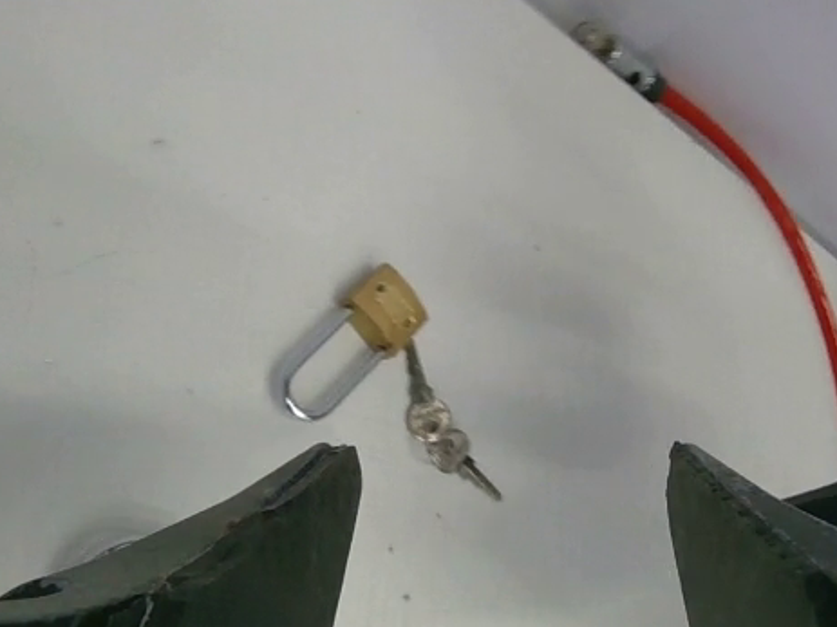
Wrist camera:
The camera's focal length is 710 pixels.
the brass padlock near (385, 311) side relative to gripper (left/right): left
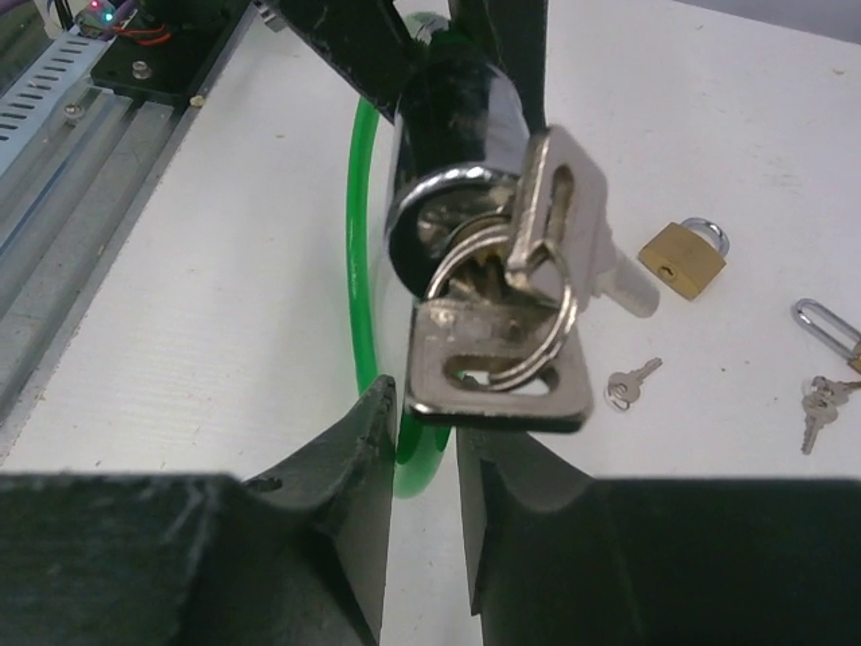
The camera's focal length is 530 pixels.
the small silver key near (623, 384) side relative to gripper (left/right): right
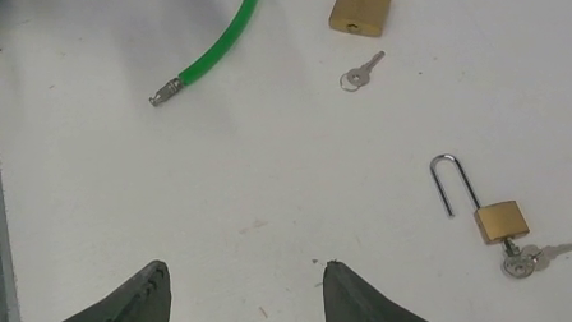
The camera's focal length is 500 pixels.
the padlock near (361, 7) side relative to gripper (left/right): right
